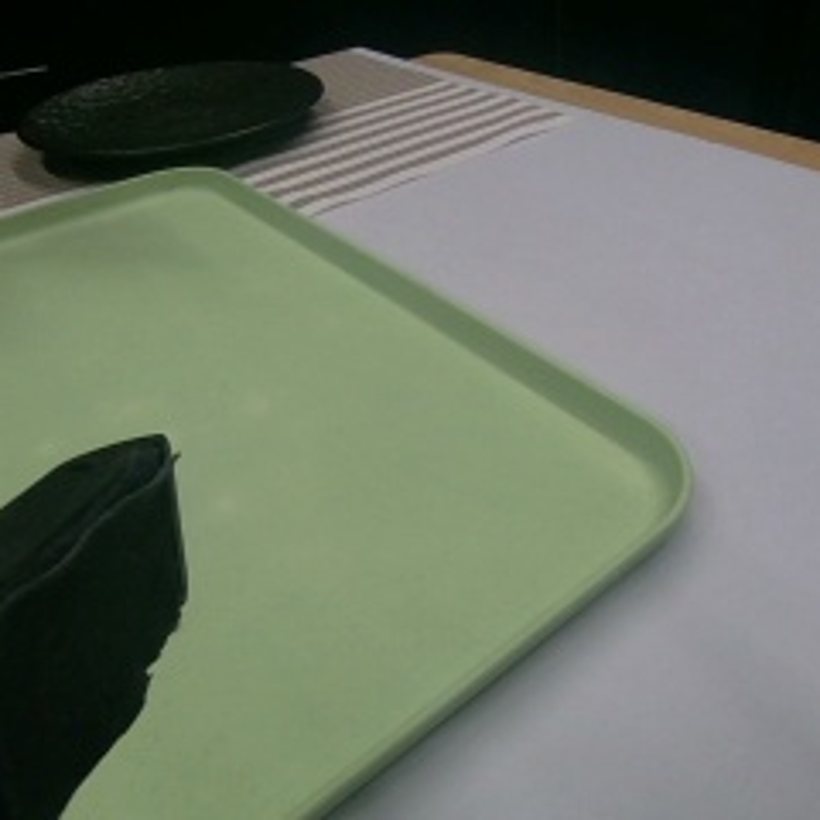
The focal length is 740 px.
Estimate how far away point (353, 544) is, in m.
0.21
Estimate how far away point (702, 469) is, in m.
0.23
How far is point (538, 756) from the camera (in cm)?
16.5
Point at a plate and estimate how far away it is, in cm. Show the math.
Pixel: (148, 114)
Edge pixels: (18, 134), (323, 90)
Apparent size = sqrt((323 - 18)**2 + (134 - 90)**2) = 308 px
Physical size ~ 20.3 cm
Depth = focal length * physical size / apparent size = 740 * 20.3 / 308 = 48.8 cm
